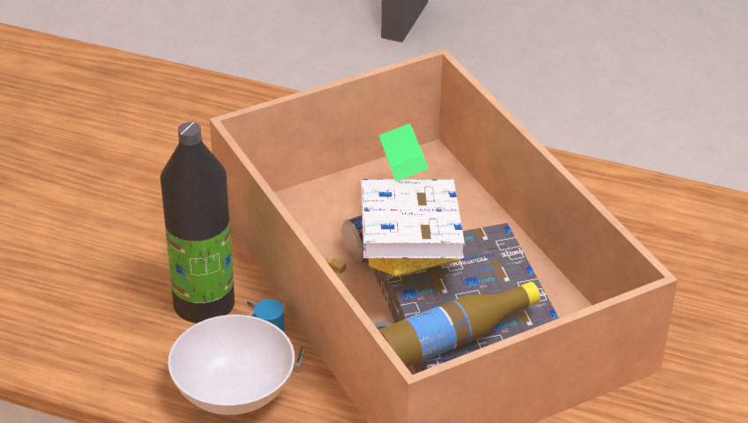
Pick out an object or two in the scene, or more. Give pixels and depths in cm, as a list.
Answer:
- bowl [231,363]: 207.8 cm
- bottle [198,229]: 203.2 cm

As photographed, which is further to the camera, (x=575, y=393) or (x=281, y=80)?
(x=281, y=80)

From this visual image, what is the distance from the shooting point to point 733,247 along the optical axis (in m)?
2.281

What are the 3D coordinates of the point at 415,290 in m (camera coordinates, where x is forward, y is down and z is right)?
(2.118, 0.110, 0.058)

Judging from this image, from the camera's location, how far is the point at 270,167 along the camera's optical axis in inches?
91.72

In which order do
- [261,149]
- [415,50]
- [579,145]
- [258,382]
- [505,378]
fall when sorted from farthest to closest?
[415,50], [579,145], [261,149], [258,382], [505,378]

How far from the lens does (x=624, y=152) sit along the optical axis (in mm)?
3962

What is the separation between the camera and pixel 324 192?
93.12 inches

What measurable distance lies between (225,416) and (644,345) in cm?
56.5

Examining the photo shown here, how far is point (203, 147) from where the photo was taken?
1.993 metres

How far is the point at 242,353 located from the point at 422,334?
0.875ft

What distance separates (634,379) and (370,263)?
0.396 metres

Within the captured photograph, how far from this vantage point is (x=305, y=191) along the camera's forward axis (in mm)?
2366

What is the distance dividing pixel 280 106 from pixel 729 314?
72.1 centimetres

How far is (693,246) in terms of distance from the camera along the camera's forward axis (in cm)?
228.2

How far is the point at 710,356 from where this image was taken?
6.909 ft

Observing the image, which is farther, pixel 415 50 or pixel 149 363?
pixel 415 50

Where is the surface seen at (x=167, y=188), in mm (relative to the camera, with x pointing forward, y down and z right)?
(2005, -31, -273)
